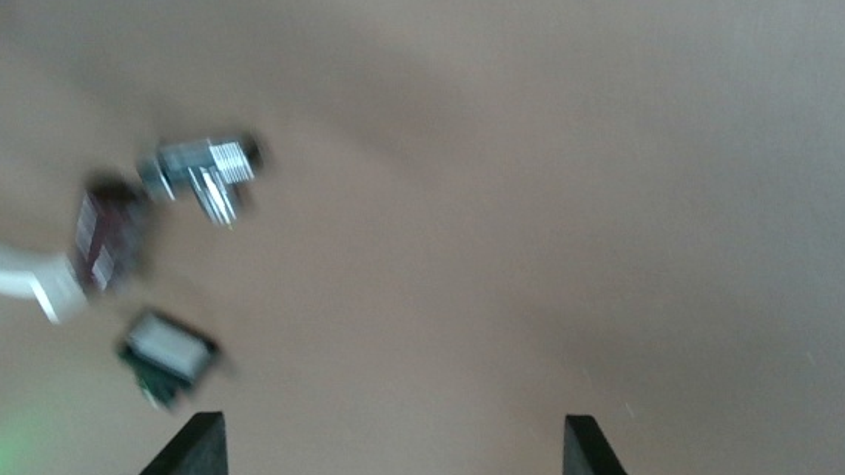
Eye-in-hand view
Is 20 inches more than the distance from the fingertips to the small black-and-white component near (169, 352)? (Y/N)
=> Y
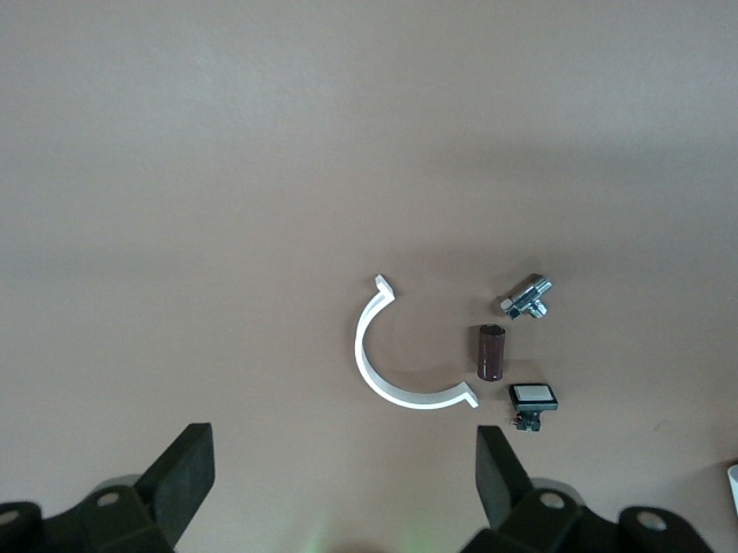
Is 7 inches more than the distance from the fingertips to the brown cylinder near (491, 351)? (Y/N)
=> N
